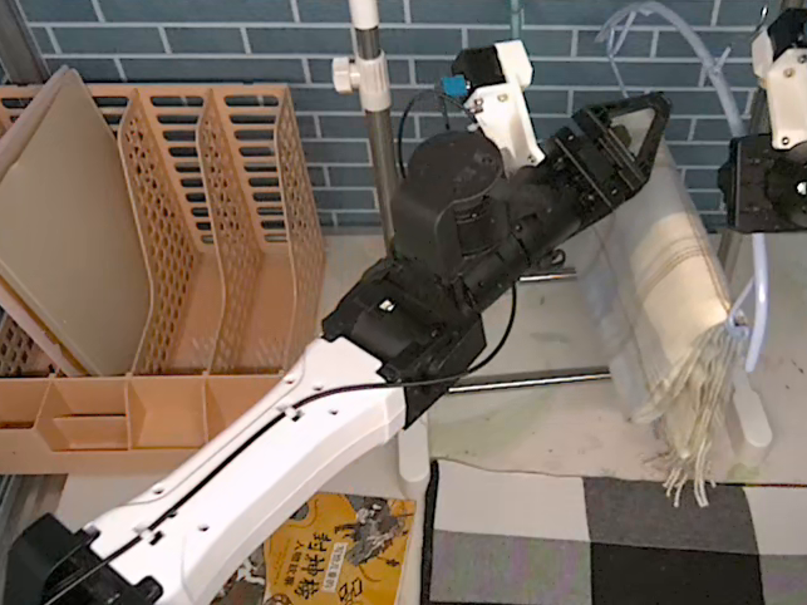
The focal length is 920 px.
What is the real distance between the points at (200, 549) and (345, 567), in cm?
48.2
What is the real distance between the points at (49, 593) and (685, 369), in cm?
51.3
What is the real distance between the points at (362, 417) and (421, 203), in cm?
12.6
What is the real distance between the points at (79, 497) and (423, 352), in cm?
63.2
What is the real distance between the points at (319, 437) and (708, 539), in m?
0.56
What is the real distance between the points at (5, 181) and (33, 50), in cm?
26.1
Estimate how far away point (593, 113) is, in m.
0.61
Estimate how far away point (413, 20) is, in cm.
103.0
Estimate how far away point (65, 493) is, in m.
0.99
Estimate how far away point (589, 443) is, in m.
1.03
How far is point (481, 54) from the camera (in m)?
0.64
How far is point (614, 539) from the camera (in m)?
0.95
